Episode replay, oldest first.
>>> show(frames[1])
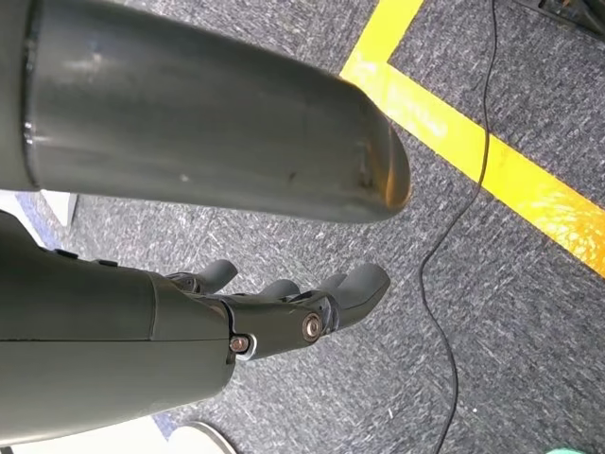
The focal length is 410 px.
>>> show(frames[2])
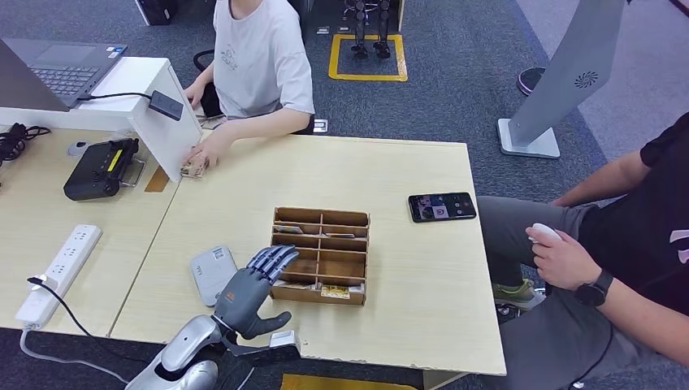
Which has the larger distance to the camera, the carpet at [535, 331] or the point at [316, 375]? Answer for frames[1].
The point at [316, 375]
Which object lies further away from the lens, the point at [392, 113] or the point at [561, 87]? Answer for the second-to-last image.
The point at [392, 113]
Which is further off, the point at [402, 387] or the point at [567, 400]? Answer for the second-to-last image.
The point at [402, 387]
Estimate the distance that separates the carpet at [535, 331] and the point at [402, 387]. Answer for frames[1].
8.4 inches
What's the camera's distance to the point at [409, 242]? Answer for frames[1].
23.8 inches
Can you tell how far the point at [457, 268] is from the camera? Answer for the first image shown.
22.6 inches
